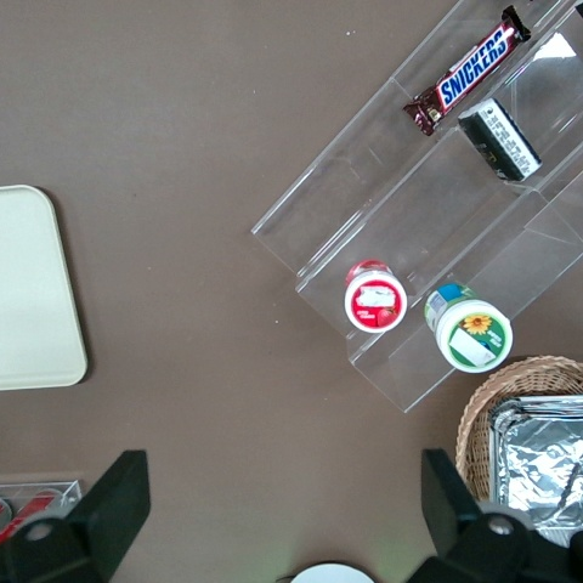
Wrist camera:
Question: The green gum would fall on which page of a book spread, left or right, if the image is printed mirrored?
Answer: left

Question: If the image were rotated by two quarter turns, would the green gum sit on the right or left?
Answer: left

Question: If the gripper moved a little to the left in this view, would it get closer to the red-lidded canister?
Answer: no

